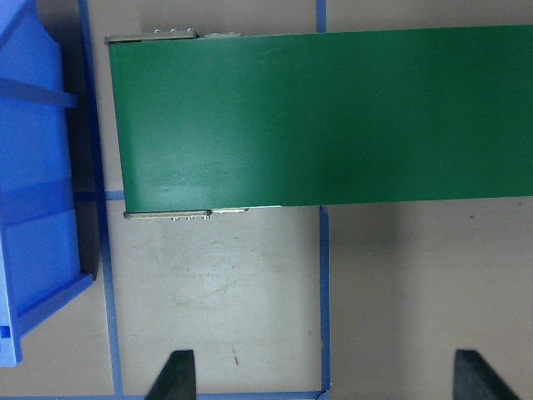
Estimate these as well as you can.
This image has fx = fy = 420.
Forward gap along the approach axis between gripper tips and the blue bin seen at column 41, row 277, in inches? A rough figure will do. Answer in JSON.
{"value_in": 9}
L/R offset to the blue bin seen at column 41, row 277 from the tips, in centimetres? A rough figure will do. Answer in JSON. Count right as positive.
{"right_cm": -25}
